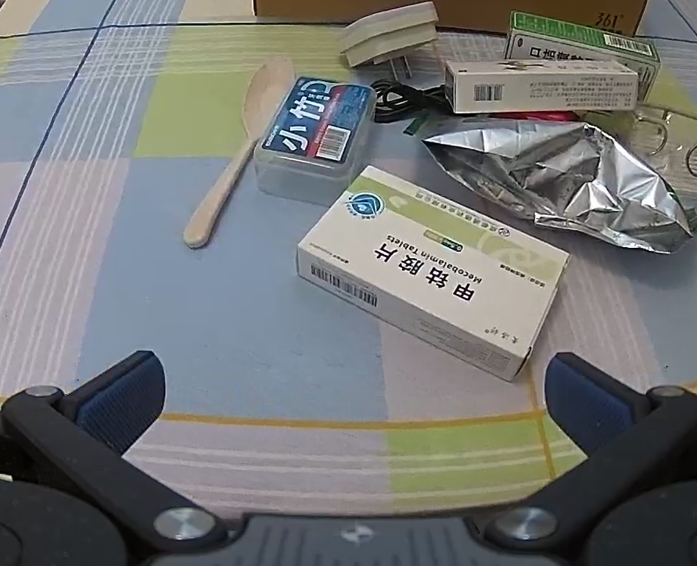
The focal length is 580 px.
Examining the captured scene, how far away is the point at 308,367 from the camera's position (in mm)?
271

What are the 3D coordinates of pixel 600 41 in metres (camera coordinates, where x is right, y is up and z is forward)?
(0.180, 0.168, 0.362)

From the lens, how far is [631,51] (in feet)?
1.169

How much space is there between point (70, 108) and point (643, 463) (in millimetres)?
418

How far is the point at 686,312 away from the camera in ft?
0.964

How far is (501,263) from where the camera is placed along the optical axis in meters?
0.280

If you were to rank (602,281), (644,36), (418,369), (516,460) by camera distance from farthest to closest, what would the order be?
(644,36)
(602,281)
(418,369)
(516,460)

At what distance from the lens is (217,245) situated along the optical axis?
0.312m

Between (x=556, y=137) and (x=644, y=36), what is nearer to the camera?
(x=556, y=137)

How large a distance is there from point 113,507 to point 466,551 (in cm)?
4.3

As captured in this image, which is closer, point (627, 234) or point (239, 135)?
point (627, 234)

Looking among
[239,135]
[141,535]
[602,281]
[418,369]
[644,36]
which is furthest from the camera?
[644,36]

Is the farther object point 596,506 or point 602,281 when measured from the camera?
point 602,281

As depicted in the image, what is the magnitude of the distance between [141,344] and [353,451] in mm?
113

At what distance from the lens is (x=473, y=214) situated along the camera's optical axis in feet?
0.978

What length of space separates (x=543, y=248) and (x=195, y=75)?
280 millimetres

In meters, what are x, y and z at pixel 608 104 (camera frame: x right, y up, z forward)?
(0.171, 0.114, 0.342)

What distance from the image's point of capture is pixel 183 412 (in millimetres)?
254

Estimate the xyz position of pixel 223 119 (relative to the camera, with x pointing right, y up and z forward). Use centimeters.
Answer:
(-8.5, 10.9, 37.6)

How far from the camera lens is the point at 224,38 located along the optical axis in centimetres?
43.6

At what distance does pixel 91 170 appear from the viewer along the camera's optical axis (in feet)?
1.118

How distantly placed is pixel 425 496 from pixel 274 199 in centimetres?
18.5

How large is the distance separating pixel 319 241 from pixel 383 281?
38 millimetres
